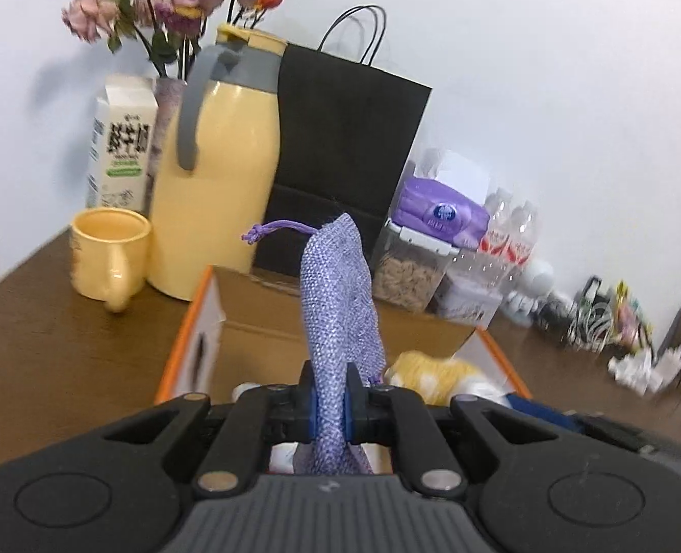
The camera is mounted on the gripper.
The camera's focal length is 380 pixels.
**whats closer to the camera the black paper bag seen at [344, 160] or the yellow jug seen at [219, 165]**
Between the black paper bag seen at [344, 160] and the yellow jug seen at [219, 165], the one that comes first in depth is the yellow jug.

**In this photo, does the purple woven drawstring pouch seen at [336, 303] lie less than 200 mm from the point the shot was taken from? True or false?**
true

**Please compare the brown table seen at [28, 359] and the cereal container seen at [405, 278] and say which is nearer to the camera.**
Comparing the brown table seen at [28, 359] and the cereal container seen at [405, 278], the smaller distance from the camera belongs to the brown table.

**Where along the depth axis is the purple tissue pack seen at [441, 211], counting from the camera? [mm]**
In camera coordinates, the purple tissue pack seen at [441, 211] has a depth of 522 mm.

**Would you say the yellow mug seen at [109, 255] is behind point [450, 57], depth-wise, from the camera's view? True or false?**
false

**quick check: the milk carton seen at [122, 145] or the open orange-edged cardboard box seen at [191, 339] closer to cam?**
The nearer to the camera, of the milk carton seen at [122, 145] and the open orange-edged cardboard box seen at [191, 339], is the open orange-edged cardboard box.

